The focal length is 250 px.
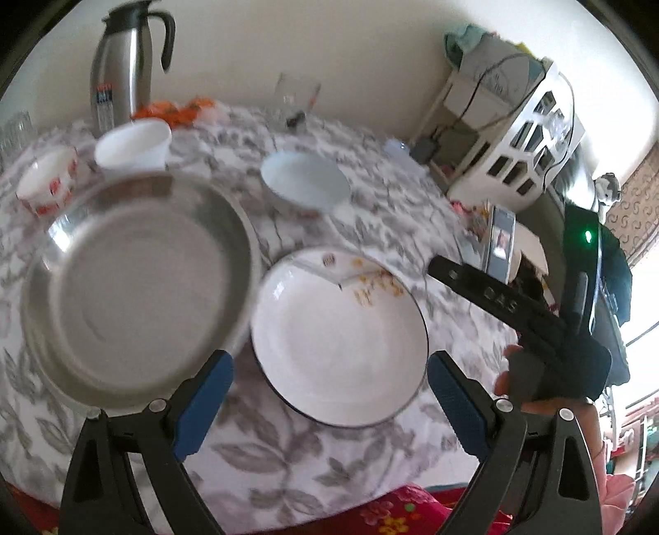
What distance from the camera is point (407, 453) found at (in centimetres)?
20.7

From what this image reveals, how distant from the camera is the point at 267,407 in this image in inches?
7.59

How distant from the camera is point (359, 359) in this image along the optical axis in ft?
0.799

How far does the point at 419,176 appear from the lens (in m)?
0.512

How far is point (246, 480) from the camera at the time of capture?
0.499 feet

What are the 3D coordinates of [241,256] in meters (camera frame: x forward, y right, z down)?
(0.202, -0.073, -0.022)

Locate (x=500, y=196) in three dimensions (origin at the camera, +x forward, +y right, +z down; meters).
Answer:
(0.569, 0.488, -0.246)

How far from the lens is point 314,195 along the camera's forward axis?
321 millimetres

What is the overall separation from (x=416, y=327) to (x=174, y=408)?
24.9 centimetres

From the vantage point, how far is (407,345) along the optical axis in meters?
0.259

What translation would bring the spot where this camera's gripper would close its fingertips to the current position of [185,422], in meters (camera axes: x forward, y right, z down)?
(-0.068, -0.046, 0.010)

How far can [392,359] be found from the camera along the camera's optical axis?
252mm

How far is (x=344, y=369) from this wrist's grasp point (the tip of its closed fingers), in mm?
114

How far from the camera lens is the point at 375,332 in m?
0.266

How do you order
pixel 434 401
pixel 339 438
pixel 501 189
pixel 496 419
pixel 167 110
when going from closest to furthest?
pixel 496 419, pixel 339 438, pixel 434 401, pixel 167 110, pixel 501 189

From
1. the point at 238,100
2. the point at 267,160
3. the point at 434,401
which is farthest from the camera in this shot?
the point at 238,100

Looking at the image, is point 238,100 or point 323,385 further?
point 238,100

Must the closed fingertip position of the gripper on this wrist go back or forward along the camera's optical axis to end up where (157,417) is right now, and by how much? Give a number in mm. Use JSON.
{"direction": "back", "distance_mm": 72}

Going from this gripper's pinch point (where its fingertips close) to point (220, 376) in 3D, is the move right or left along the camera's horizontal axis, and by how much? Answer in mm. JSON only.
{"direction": "left", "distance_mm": 45}

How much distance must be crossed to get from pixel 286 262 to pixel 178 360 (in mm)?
136

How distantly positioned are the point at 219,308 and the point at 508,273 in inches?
18.01

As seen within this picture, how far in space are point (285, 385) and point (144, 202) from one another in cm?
22.8

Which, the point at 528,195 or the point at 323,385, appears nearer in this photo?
the point at 323,385

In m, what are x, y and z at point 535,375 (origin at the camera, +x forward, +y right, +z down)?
(0.116, 0.135, 0.060)

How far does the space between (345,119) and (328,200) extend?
41.9cm

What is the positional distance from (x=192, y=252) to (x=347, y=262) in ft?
0.538
